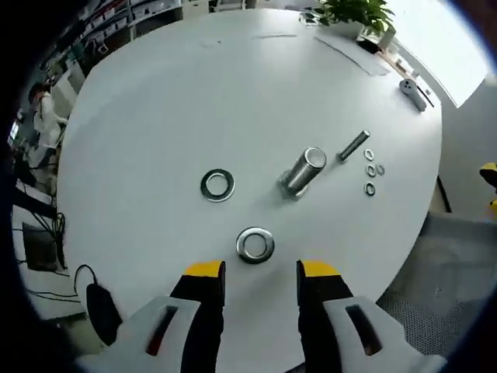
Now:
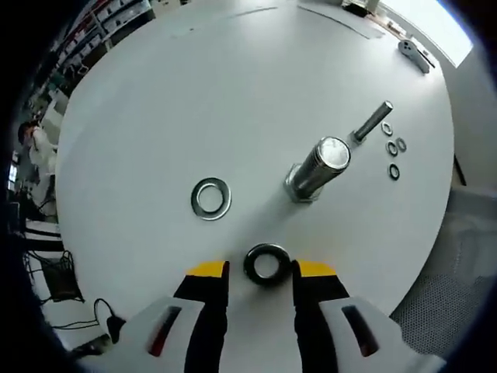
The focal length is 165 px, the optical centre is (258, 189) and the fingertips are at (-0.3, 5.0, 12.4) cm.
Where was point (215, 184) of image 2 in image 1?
[223, 174]
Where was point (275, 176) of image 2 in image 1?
[271, 175]
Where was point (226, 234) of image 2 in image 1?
[227, 217]
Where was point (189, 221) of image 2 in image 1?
[197, 202]
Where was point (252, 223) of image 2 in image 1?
[249, 208]
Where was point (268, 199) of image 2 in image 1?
[264, 192]
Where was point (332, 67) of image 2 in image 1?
[331, 96]
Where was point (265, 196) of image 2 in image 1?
[262, 189]
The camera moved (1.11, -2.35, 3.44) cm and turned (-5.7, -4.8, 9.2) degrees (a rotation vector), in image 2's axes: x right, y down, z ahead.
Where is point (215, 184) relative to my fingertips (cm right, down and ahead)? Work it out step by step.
Match in image 1: (223, 174)
Lens distortion: small
Corrected for the turn = (223, 174) rotated by (5.7, 4.8, -9.2) degrees = (234, 162)
Shift in y = 162 - 184 = -22 px
Pixels from centre = 162 - 189 = -27 px
Depth = (focal length × move down - pixels from centre × move ahead) / shift = (165 × (-2.35) - (-27) × 3.44) / (-22) = (-387.75 - (-92.88)) / (-22) = -294.87 / (-22) = 13.4 cm
Right of the camera = (x - centre x) × depth / focal length = (215 - 258) × 13.4 / 165 = -3.5 cm
Down from the camera = (y - centre y) × depth / focal length = (184 - 189) × 13.4 / 165 = -0.4 cm
Offset = (right, down, depth) - fingertips = (-3.5, -0.4, 13.4) - (-0.3, 5.0, 12.4) = (-3.2, -5.4, 1.0) cm
Between the fingers? no
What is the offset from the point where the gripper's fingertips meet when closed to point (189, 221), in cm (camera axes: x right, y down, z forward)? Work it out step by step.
Match in image 1: (197, 202)
Lens distortion: too large to triangulate
Depth by eye ≈ 13.3 cm
Right of the camera ≈ -5.9 cm
Down from the camera ≈ 2.8 cm
Offset = (right, down, depth) - fingertips = (-5.9, 2.8, 13.3) - (-0.3, 5.0, 12.4) = (-5.6, -2.2, 0.9) cm
Between the fingers? no
